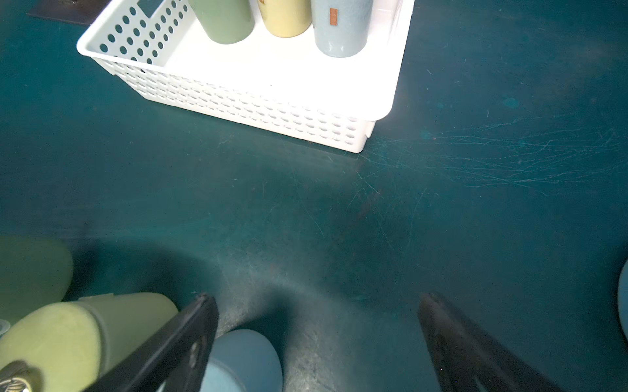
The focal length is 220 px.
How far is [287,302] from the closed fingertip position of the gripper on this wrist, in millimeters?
145

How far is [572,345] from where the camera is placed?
203 millimetres

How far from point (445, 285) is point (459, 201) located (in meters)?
0.089

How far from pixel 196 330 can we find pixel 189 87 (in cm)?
25.6

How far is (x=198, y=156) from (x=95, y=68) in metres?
0.240

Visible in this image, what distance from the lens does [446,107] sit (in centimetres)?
28.9

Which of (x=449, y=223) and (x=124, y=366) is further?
(x=449, y=223)

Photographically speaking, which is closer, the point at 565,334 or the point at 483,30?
the point at 565,334

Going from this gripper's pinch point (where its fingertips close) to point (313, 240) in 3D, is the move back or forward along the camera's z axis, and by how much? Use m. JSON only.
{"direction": "forward", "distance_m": 0.149}

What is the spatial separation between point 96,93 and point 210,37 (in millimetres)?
185

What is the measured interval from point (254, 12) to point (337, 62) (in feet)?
0.551

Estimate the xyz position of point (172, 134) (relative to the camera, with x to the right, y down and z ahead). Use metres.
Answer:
(-0.190, -0.067, 0.297)

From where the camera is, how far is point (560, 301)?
0.705ft

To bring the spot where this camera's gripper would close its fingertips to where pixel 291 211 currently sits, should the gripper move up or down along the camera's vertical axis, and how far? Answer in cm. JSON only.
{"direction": "up", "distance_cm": 2.5}

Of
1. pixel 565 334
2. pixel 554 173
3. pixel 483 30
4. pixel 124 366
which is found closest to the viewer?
pixel 124 366

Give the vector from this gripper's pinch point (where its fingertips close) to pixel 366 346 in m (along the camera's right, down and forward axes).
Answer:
(0.050, 0.090, 0.115)

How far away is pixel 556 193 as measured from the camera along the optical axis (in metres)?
0.249

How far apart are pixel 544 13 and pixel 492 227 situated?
0.346 m

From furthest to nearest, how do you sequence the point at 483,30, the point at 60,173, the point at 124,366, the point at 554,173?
the point at 483,30
the point at 60,173
the point at 554,173
the point at 124,366

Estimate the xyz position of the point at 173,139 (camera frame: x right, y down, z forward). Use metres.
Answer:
(-0.187, -0.060, 0.294)

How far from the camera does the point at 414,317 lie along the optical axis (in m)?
0.216

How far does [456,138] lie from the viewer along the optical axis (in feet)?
0.900

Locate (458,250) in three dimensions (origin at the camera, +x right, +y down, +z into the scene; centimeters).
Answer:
(15.4, 6.2, 23.5)

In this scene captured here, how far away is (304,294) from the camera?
22.7cm

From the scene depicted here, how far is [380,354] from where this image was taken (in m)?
0.207

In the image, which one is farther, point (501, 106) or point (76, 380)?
point (501, 106)

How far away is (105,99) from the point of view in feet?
1.053
